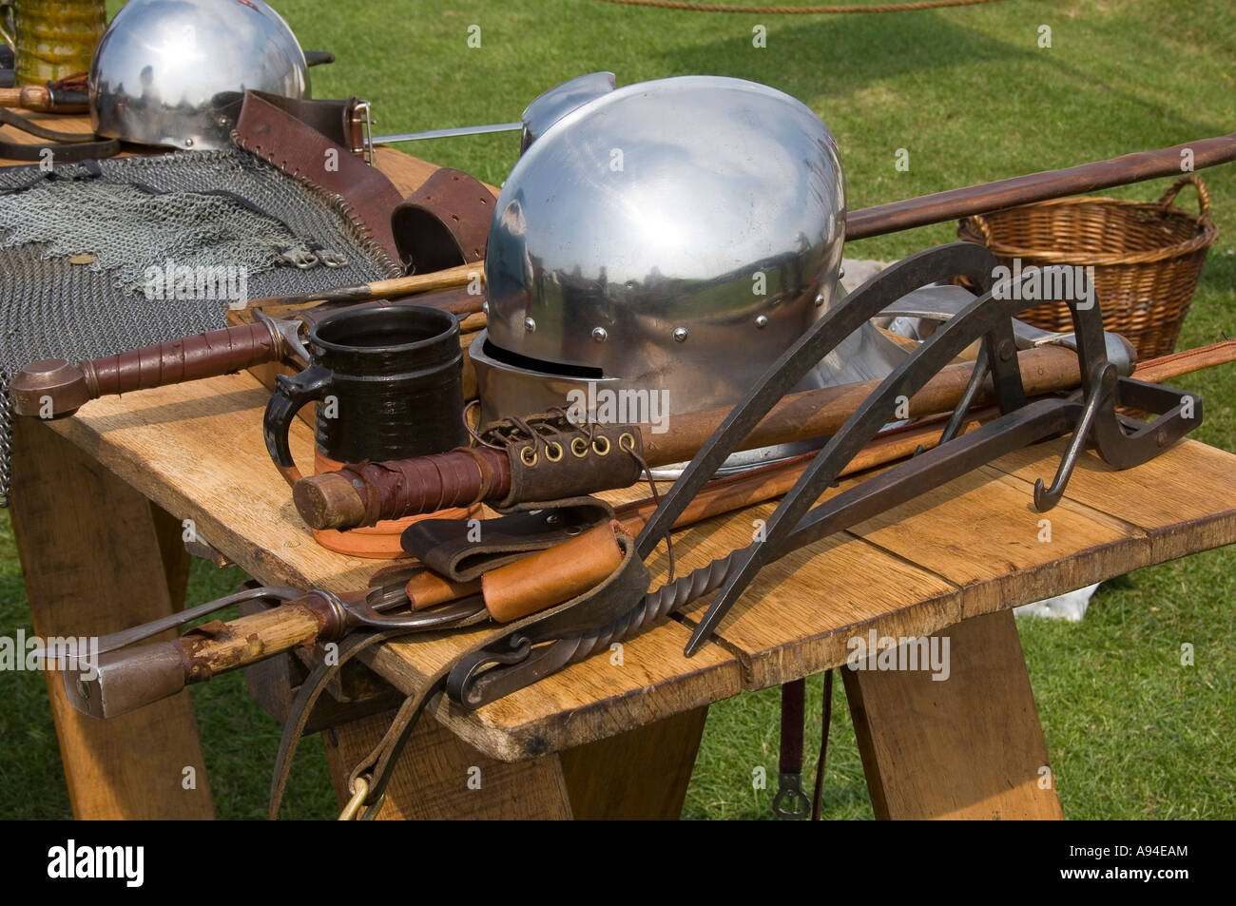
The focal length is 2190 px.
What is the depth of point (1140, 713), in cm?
295.3
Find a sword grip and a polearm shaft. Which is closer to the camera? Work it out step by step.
Sword grip: at (141, 370), depth ≈ 174.1 cm
Polearm shaft: at (670, 445), depth ≈ 157.9 cm
Depths: 157.9 < 174.1
Closer to the camera: polearm shaft
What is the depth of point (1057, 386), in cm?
174.0
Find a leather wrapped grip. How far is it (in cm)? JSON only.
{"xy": [473, 477], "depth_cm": 146.3}
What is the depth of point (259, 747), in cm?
306.9
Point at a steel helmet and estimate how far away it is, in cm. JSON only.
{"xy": [659, 247], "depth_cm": 163.4}
